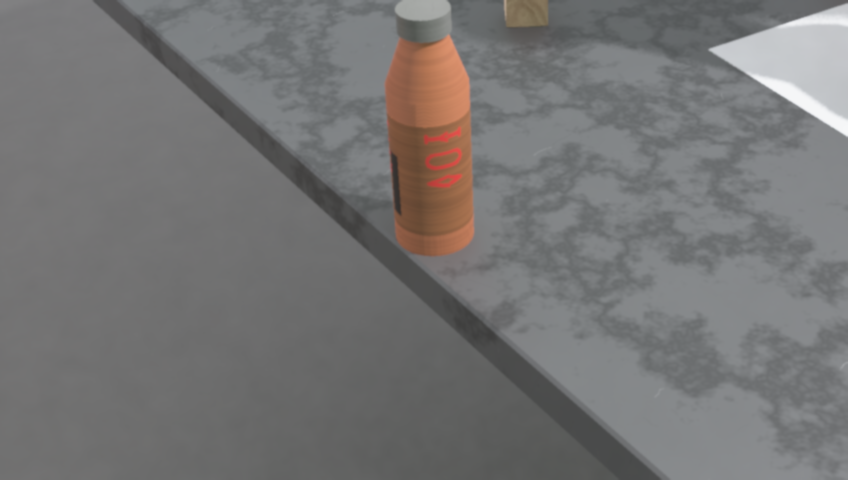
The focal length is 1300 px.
Which of the two, the point at <561, 7> or the point at <407, 61>, is further from the camera?
the point at <561, 7>
I'd like the distance from the camera to the point at <29, 283>.
189.5 cm
Is the bottle at <429, 132> more in the foreground than the point at <258, 464>? Return a boolean.
true
Let me check the distance from the bottle at <429, 132> to the point at <258, 464>.
94.7 cm
Kindly provide the distance between the point at <561, 7> and the point at <437, 0>.
33.6 cm
